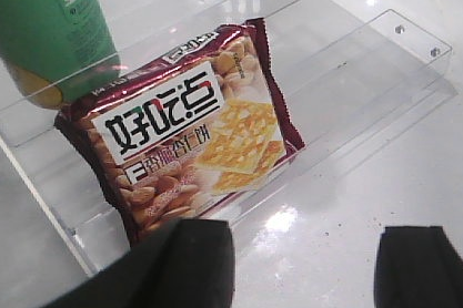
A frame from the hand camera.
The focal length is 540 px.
Tell me the width of the maroon cracker packet at x=189, y=133 in the real world. Report lengths in mm. No need to be exact.
Around 138 millimeters, I'd say.

